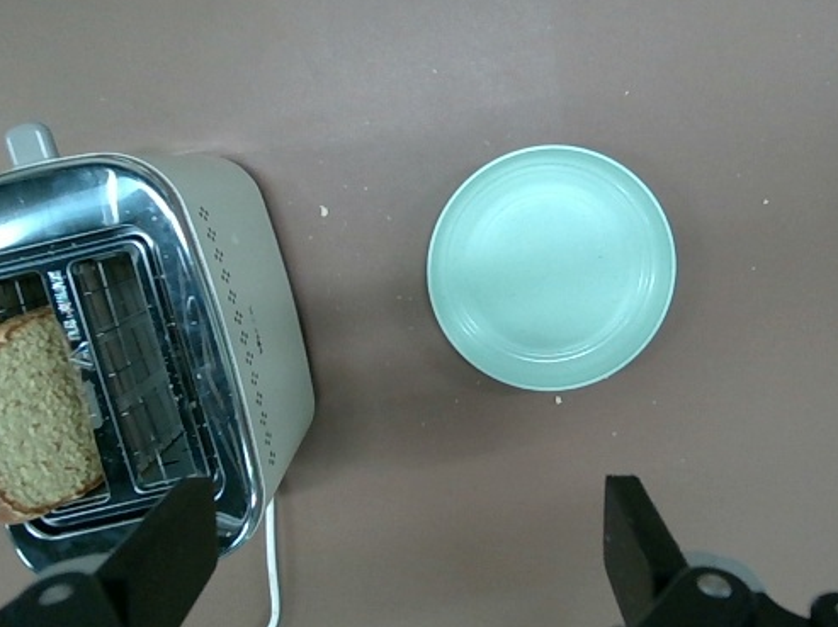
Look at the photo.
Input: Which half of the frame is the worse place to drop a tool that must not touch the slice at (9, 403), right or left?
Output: left
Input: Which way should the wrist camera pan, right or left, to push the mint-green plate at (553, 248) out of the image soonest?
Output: left
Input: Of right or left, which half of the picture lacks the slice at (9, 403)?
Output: right
